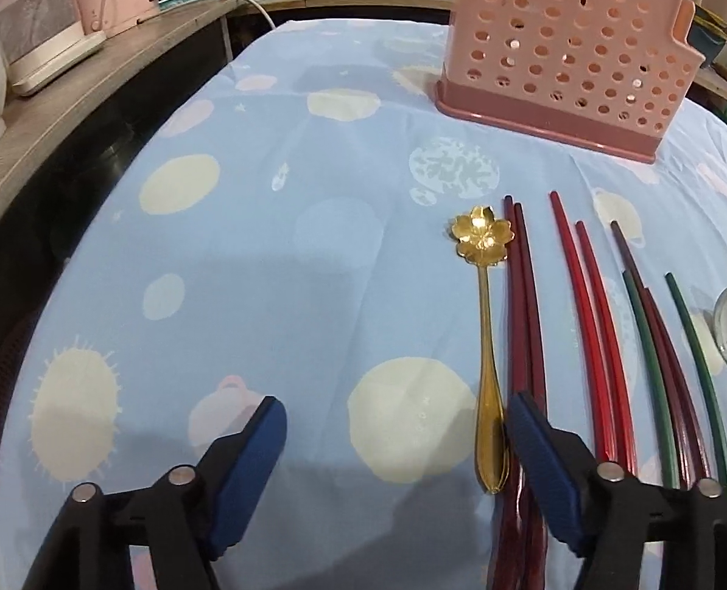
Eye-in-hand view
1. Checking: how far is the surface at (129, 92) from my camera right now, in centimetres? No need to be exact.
approximately 36 centimetres
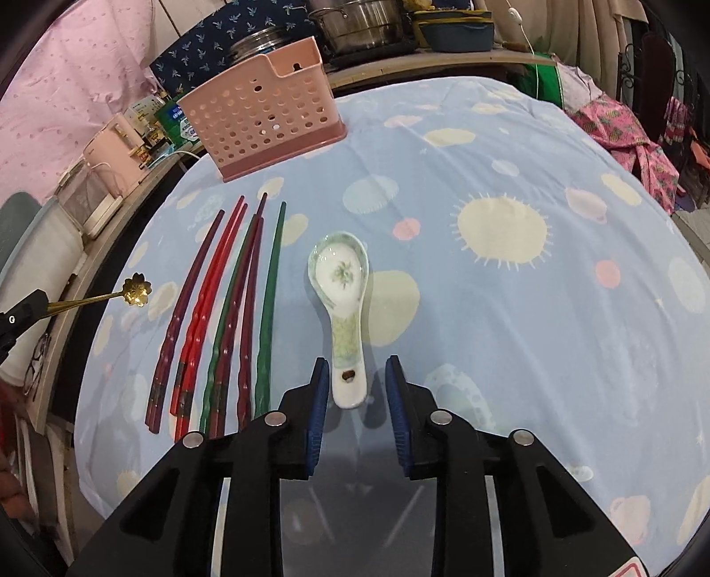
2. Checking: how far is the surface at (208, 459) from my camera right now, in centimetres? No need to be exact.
approximately 6 centimetres
